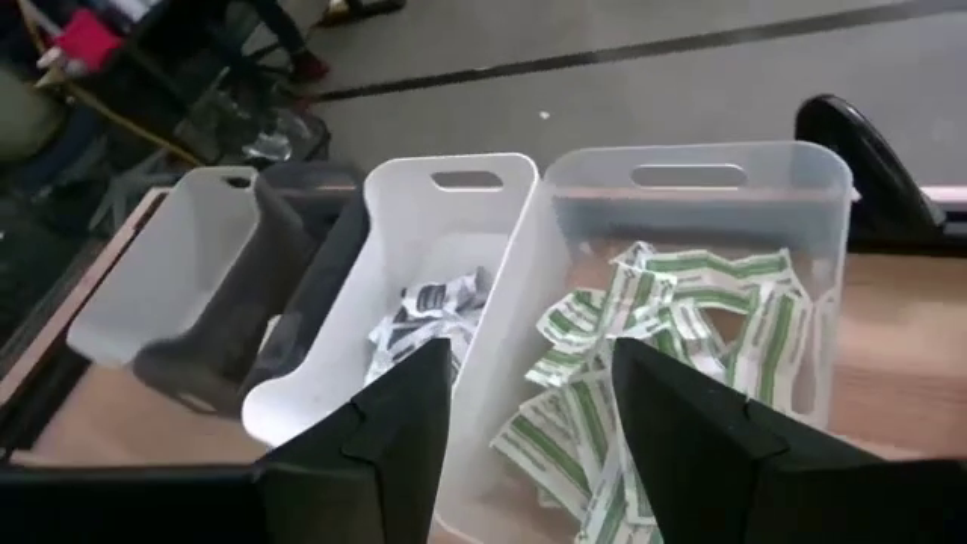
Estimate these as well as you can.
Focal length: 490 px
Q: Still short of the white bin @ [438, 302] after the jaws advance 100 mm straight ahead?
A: yes
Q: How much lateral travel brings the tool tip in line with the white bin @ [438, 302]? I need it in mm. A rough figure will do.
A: left by 47
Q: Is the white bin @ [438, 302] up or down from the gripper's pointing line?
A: down
